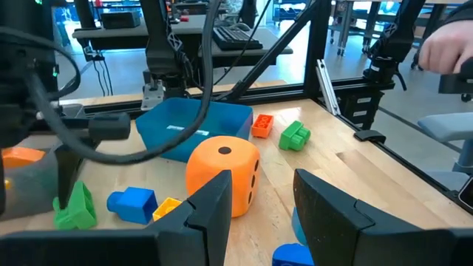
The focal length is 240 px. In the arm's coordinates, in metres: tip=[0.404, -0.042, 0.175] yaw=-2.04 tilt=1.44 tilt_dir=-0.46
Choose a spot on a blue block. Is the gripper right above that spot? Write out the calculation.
Blue block: at (134, 203)
Going straight down, the gripper lands: below the image
Gap right in the image ≈ -0.144 m
Gap up in the image ≈ 0.133 m
Image right, in the arm's axes = (cos(yaw), sin(yaw)) = (cos(-2.04), sin(-2.04)) = (-0.452, -0.892)
Image up, in the arm's axes = (-sin(yaw), cos(yaw)) = (0.892, -0.452)
Move = gap right × image right + gap up × image up = -0.144 × (-0.452, -0.892) + 0.133 × (0.892, -0.452) = (0.184, 0.068) m
Goal = tip + move = (0.404, -0.042) + (0.184, 0.068) = (0.588, 0.026) m
Length of the move = √(0.184² + 0.068²) = 0.196 m
Lined up (within 0.02 m)? 0.196 ≥ 0.02, so no
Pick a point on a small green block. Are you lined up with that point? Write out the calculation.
Small green block: at (296, 134)
Going straight down, the gripper lands: below the image
Gap right in the image ≈ 0.094 m
Gap up in the image ≈ 0.312 m
Image right, in the arm's axes = (cos(yaw), sin(yaw)) = (cos(-2.04), sin(-2.04)) = (-0.452, -0.892)
Image up, in the arm's axes = (-sin(yaw), cos(yaw)) = (0.892, -0.452)
Move = gap right × image right + gap up × image up = 0.094 × (-0.452, -0.892) + 0.312 × (0.892, -0.452) = (0.236, -0.225) m
Goal = tip + move = (0.404, -0.042) + (0.236, -0.225) = (0.640, -0.267) m
Length of the move = √(0.236² + (-0.225)²) = 0.326 m
Lined up (within 0.02 m)? 0.326 ≥ 0.02, so no
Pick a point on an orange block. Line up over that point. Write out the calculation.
Orange block: at (261, 126)
Going straight down, the gripper lands: below the image
Gap right in the image ≈ 0.032 m
Gap up in the image ≈ 0.351 m
Image right, in the arm's axes = (cos(yaw), sin(yaw)) = (cos(-2.04), sin(-2.04)) = (-0.452, -0.892)
Image up, in the arm's axes = (-sin(yaw), cos(yaw)) = (0.892, -0.452)
Move = gap right × image right + gap up × image up = 0.032 × (-0.452, -0.892) + 0.351 × (0.892, -0.452) = (0.299, -0.187) m
Goal = tip + move = (0.404, -0.042) + (0.299, -0.187) = (0.703, -0.229) m
Length of the move = √(0.299² + (-0.187)²) = 0.353 m
Lined up already (within 0.02 m)? 0.353 ≥ 0.02, so no
